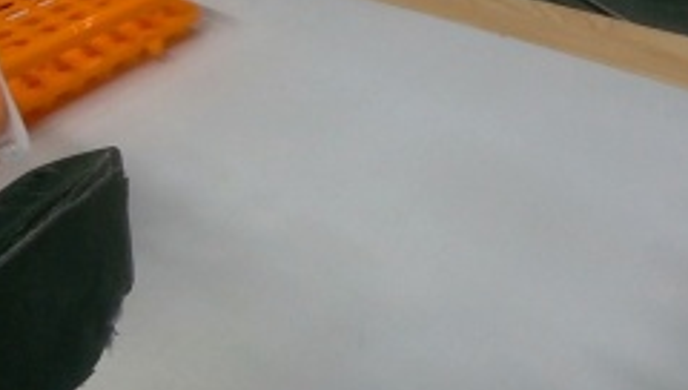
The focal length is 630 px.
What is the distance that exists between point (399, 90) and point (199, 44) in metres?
0.17

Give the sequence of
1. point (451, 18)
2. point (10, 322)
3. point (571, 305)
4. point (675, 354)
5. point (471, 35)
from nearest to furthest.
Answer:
point (10, 322) → point (675, 354) → point (571, 305) → point (471, 35) → point (451, 18)

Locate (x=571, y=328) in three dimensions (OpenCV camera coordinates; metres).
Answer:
(0.092, 0.053, 0.252)

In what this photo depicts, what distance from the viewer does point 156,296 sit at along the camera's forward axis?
0.956 feet

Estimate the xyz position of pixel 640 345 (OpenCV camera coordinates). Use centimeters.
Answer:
(11.6, 5.8, 24.3)

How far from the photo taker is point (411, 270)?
284 mm

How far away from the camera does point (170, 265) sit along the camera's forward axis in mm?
304

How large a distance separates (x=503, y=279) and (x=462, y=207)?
0.154 ft

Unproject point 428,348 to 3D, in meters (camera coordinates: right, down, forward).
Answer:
(0.034, 0.061, 0.255)

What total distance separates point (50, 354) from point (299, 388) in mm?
189

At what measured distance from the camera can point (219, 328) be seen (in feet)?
0.90

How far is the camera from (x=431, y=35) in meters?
0.43

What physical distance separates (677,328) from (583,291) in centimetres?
3.8

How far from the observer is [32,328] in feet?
0.22

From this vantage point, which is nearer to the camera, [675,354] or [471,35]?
[675,354]

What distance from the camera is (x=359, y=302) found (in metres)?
0.28

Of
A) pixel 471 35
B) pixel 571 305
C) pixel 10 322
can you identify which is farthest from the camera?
pixel 471 35

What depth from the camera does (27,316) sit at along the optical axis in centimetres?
6.6

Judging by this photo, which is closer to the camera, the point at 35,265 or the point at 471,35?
the point at 35,265

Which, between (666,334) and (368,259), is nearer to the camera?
(666,334)

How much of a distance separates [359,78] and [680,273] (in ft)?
0.73

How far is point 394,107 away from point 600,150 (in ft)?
0.40

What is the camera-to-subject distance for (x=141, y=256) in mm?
310
